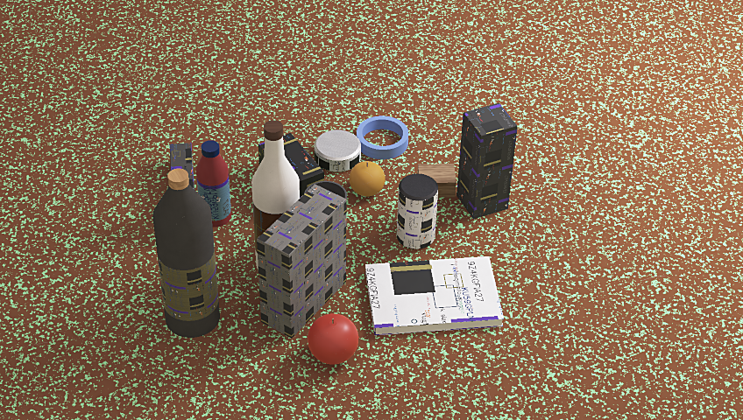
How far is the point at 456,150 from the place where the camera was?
8.548 ft

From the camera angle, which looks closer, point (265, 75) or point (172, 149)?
point (172, 149)

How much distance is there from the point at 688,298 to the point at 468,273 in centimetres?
36.6

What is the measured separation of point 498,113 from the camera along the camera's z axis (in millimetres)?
2382

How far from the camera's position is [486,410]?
7.104 feet

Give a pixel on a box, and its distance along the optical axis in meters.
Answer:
(302, 260), 2.181 meters

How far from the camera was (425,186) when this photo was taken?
2.351 meters

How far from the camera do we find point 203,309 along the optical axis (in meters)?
2.227

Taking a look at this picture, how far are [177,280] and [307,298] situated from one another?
0.214 meters

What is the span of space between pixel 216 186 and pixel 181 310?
260mm

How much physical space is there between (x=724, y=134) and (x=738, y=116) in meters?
0.063

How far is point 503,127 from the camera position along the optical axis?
2356 millimetres

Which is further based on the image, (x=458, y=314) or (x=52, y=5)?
(x=52, y=5)

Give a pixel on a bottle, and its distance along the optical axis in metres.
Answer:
(214, 183), 2.377 metres

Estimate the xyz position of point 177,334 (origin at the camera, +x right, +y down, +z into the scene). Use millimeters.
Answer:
(-311, 200, 2265)

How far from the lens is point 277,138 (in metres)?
2.179

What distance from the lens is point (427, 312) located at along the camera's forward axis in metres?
2.285

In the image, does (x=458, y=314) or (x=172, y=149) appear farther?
(x=172, y=149)

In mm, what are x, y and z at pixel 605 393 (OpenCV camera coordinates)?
(362, 285, 2194)
